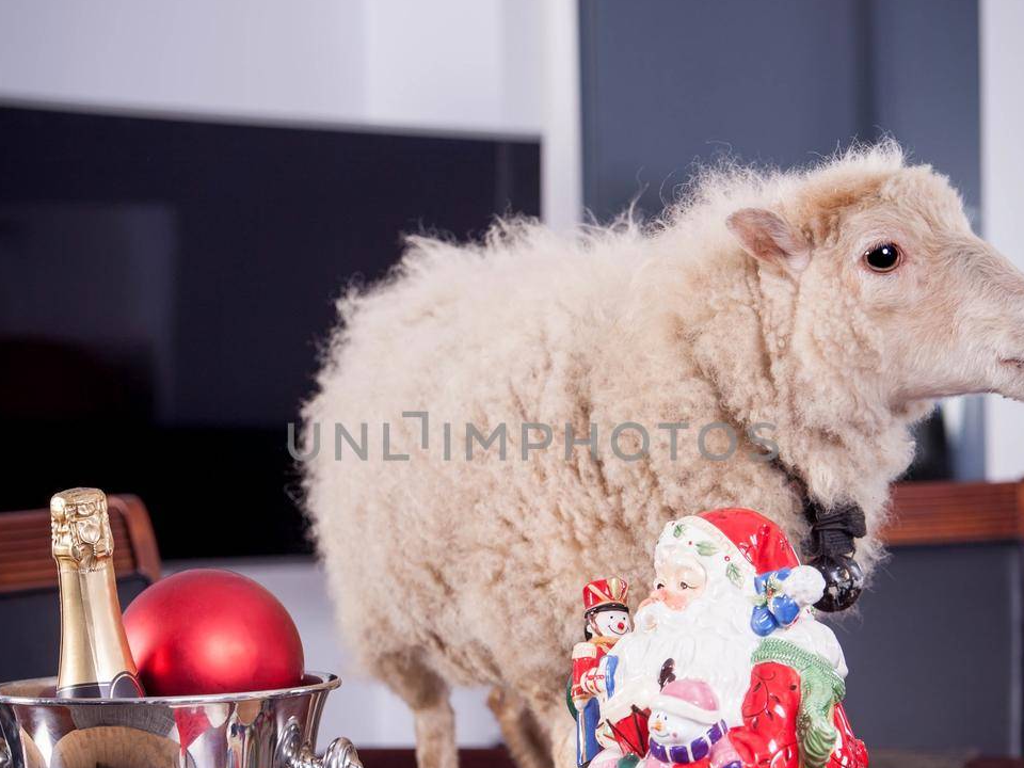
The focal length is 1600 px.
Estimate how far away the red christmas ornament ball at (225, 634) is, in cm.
84.2
